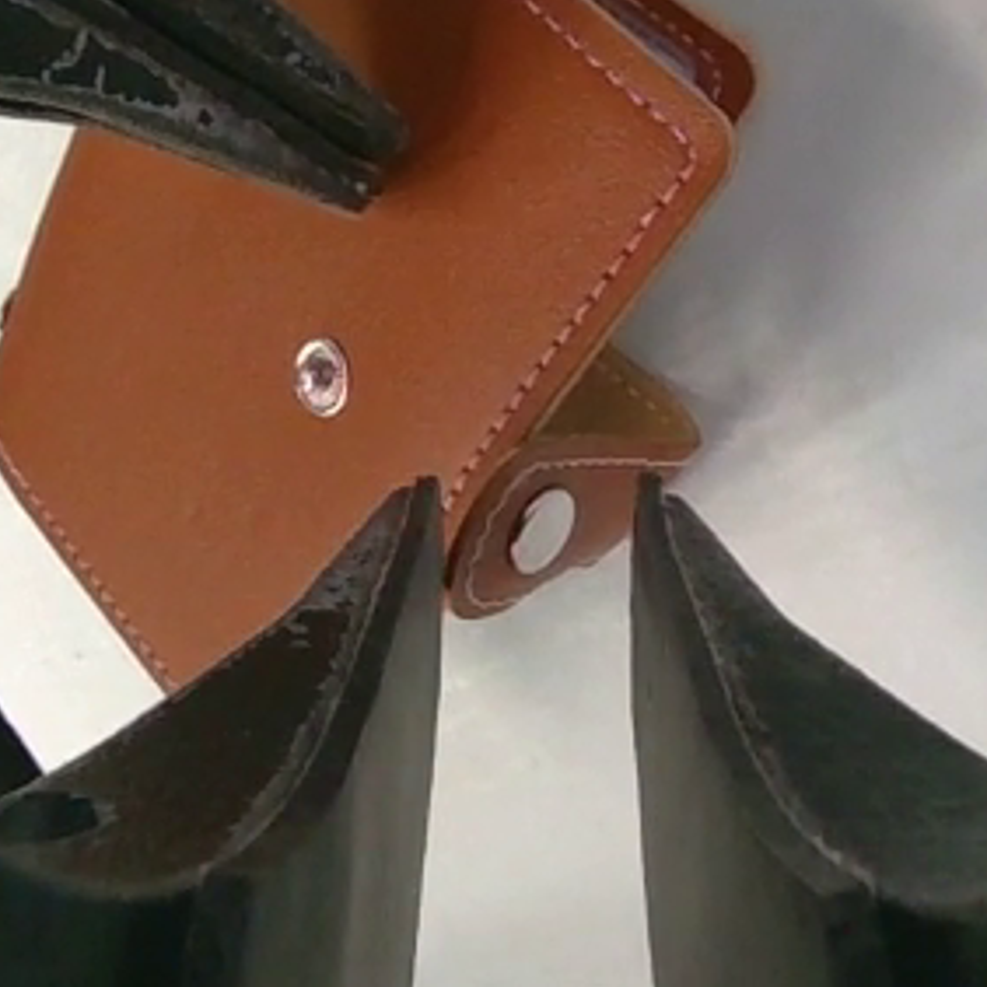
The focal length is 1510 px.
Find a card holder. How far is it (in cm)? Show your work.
Location: (271, 355)
Endpoints: (76, 143), (641, 369)
Span in pixels = √((641 - 76)² + (369 - 143)²) = 609 px
Real span ≈ 7.5 cm
Depth = focal length × real span / span in pixels = 1510 × 7.5 / 609 = 18.6 cm
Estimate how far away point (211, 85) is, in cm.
13.2
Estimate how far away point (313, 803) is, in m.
0.074
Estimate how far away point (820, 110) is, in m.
0.167
